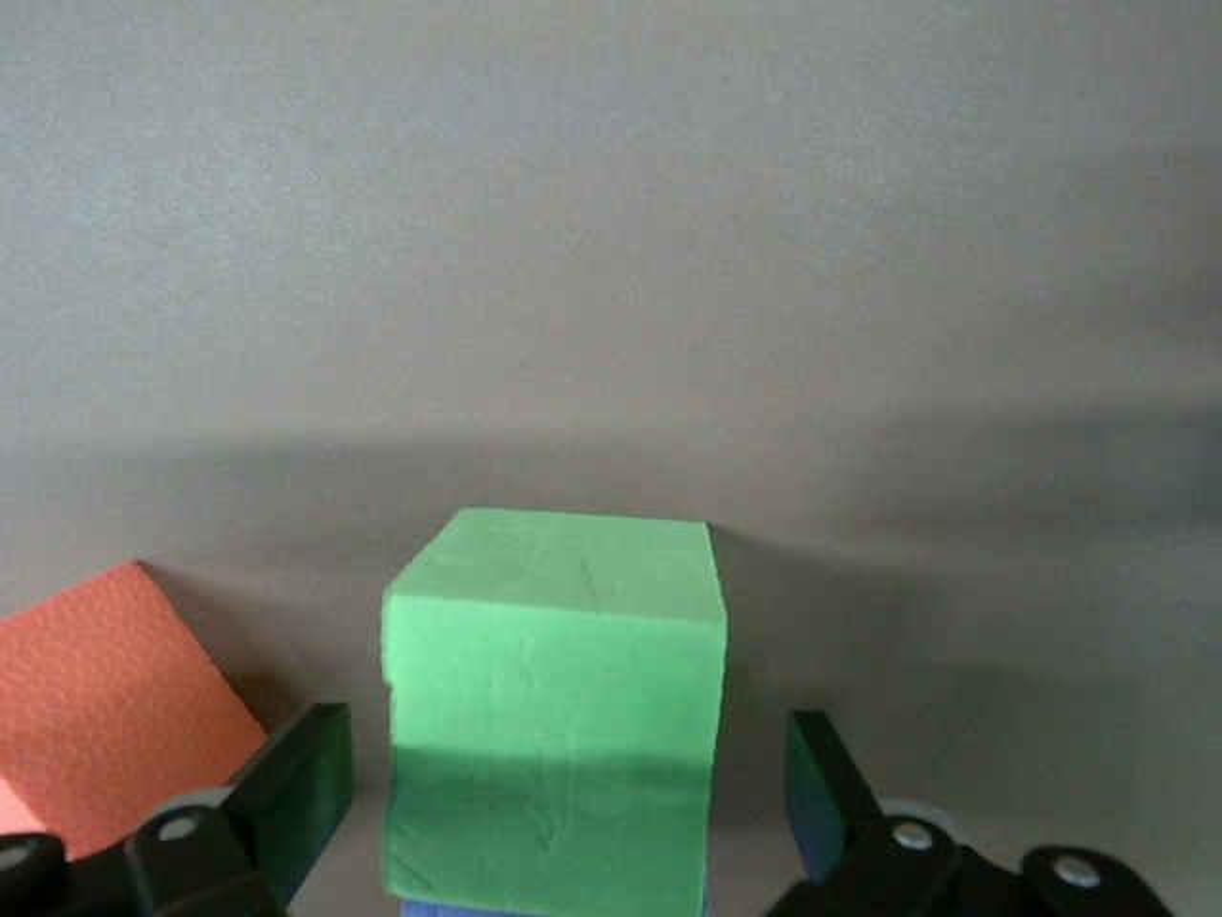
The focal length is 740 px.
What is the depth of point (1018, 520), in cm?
17.0
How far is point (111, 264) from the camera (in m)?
0.17
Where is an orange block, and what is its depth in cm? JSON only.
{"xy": [121, 717], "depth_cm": 16.5}
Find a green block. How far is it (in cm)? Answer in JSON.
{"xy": [554, 640], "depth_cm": 12.1}
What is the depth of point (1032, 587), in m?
0.17
